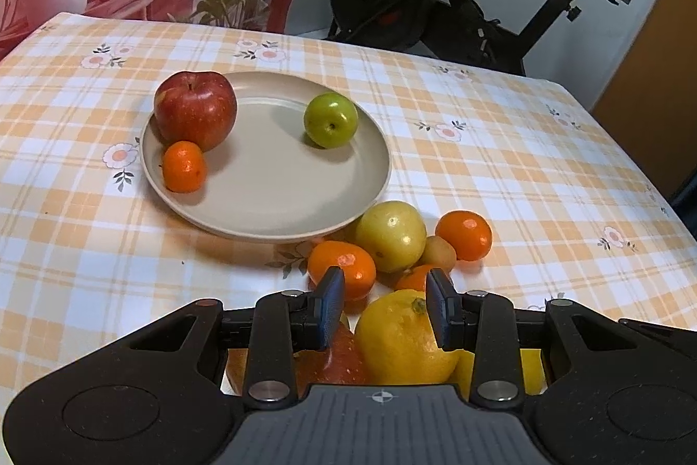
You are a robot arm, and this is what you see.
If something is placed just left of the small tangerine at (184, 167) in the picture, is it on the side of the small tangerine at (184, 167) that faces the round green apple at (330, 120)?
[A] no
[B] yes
A
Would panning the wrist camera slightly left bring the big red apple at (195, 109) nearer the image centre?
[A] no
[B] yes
B
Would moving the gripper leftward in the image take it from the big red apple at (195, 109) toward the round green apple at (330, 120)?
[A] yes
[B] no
B
